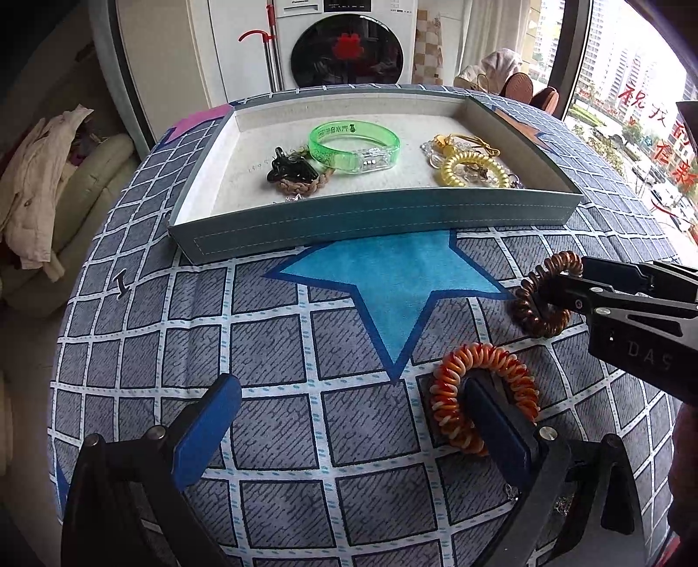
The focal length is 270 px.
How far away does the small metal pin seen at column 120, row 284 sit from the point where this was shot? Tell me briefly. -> Maybe 15.1 centimeters.
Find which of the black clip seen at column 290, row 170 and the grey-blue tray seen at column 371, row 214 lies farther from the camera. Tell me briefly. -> Looks like the black clip.
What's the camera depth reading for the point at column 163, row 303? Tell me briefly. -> Looks like 13.6 centimeters.
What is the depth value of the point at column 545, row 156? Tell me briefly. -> 17.0 centimeters.
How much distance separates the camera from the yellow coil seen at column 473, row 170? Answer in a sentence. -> It's roughly 18.9 centimeters from the lens.
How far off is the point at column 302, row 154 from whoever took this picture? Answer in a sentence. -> The depth is 19.7 centimeters.
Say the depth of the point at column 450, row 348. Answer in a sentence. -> I'd estimate 12.3 centimeters.
